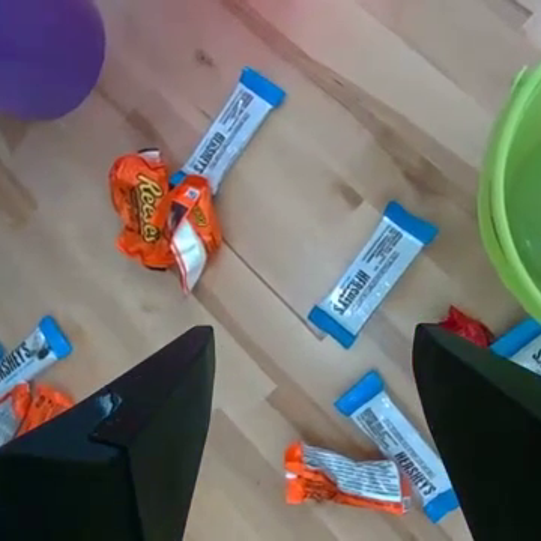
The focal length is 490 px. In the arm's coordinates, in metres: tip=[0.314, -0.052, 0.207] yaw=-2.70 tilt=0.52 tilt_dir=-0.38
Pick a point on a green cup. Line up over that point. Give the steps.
Green cup: pixel (523, 286)
Where the gripper would land: (417, 301)
Error right in the picture ≈ 0.050 m
Error up in the picture ≈ 0.012 m
Picture right, in the arm's axes = (cos(yaw), sin(yaw)) = (cos(-2.70), sin(-2.70)) = (-0.904, -0.427)
Picture up, in the arm's axes = (-sin(yaw), cos(yaw)) = (0.427, -0.904)
Move = error right × picture right + error up × picture up = 0.050 × (-0.904, -0.427) + 0.012 × (0.427, -0.904) = (-0.040, -0.032) m
Target = tip + move = (0.314, -0.052) + (-0.040, -0.032) = (0.274, -0.084) m
Length of the move = √((-0.040)² + (-0.032)²) = 0.051 m
Lined up to begin with (within 0.02 m)? 0.051 ≥ 0.02, so no
